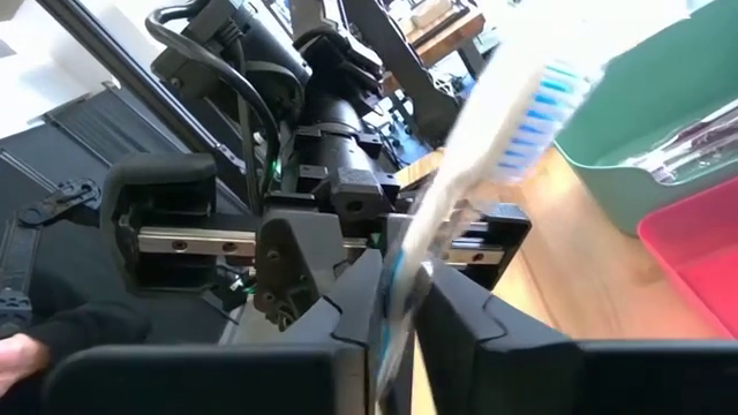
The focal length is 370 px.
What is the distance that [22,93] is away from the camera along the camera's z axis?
2.20 m

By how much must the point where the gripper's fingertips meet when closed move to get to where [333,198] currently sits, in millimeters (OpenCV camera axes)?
(-25, -21, 56)

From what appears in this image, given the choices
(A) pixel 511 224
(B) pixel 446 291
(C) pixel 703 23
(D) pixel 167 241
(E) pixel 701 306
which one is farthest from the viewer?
(C) pixel 703 23

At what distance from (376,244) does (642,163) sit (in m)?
0.42

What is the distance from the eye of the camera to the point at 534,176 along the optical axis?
561 mm

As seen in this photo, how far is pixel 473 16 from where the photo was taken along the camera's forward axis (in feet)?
4.67

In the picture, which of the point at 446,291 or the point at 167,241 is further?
the point at 167,241

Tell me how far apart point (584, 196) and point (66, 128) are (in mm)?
2820

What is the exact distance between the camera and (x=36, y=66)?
2.34 m

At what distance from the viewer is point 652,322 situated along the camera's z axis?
32.4 centimetres

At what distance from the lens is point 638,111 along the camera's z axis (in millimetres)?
452

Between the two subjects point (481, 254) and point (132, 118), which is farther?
point (132, 118)

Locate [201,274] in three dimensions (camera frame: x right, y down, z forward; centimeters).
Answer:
(-7.7, 3.3, 17.4)

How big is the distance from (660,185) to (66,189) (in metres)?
0.74

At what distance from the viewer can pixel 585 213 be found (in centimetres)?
45.2

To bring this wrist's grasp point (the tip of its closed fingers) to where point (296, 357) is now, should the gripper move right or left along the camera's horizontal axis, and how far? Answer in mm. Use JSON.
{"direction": "left", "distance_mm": 17}

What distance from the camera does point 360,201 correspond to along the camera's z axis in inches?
6.66

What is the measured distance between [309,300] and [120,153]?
2872 mm

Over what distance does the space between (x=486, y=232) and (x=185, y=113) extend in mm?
575

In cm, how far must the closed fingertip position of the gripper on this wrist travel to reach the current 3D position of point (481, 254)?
9.5

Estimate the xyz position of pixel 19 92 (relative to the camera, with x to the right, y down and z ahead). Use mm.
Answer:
(-2044, -654, 2188)

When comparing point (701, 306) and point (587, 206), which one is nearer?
point (701, 306)

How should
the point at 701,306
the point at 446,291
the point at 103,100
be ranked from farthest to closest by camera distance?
the point at 103,100 → the point at 701,306 → the point at 446,291

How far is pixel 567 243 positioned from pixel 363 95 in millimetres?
312

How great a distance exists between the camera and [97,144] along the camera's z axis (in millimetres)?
2393

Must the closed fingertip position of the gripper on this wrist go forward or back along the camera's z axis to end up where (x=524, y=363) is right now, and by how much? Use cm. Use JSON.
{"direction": "back", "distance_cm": 6.0}

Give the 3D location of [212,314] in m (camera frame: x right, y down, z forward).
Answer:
(-1.055, 0.748, 2.554)
